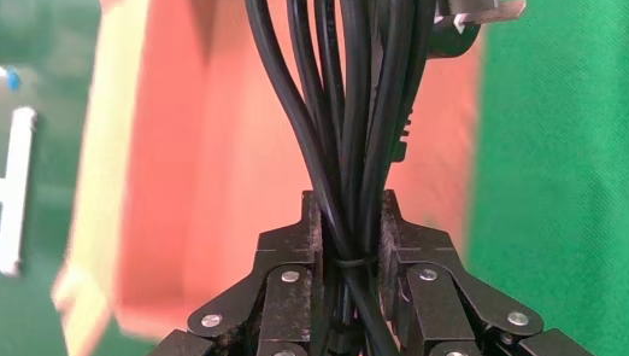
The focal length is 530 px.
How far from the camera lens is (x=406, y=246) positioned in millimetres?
131

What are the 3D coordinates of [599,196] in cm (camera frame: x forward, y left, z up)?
(21.1, -11.6, -0.7)

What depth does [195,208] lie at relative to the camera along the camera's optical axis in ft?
1.017

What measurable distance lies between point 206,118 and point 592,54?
20.3cm

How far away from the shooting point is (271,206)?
0.286 metres

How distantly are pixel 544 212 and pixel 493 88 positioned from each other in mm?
59

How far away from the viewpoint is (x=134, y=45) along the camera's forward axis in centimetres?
27.9

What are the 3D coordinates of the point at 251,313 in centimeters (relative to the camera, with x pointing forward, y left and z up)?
(10.8, 1.3, -2.8)

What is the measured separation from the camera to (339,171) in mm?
141

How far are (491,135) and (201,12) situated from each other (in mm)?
179

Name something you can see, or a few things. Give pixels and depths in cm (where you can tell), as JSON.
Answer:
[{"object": "cable", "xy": [348, 56]}, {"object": "box", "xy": [204, 152], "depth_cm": 31.2}]

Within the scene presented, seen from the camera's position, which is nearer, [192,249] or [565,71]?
[565,71]

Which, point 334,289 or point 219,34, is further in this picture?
point 219,34

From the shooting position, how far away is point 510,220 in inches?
8.91

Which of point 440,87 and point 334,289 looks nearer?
point 334,289

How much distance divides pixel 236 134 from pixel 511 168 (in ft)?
0.498

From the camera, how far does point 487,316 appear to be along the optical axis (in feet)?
0.349

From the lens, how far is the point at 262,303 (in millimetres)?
115
